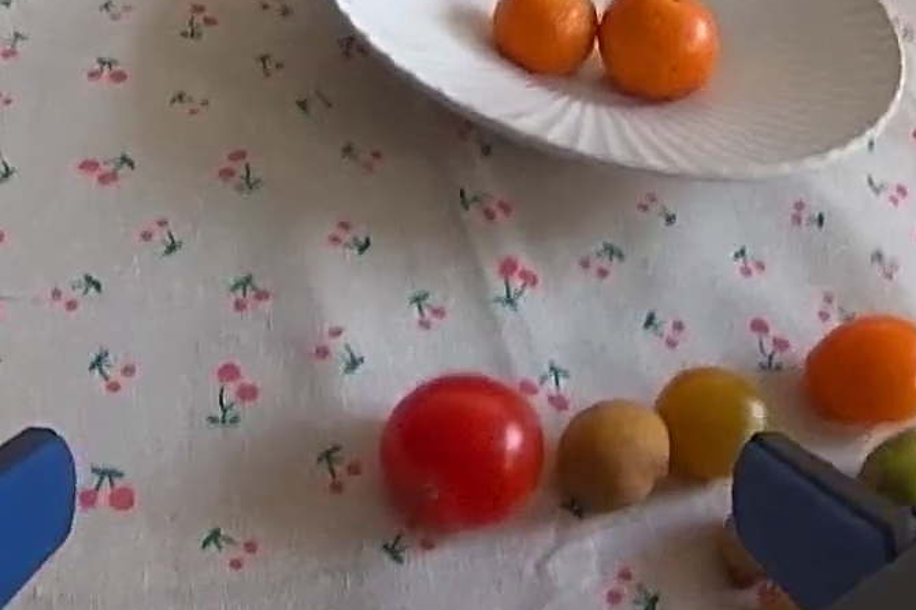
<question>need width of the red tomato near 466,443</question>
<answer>37mm</answer>
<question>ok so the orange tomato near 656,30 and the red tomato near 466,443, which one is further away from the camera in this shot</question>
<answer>the orange tomato</answer>
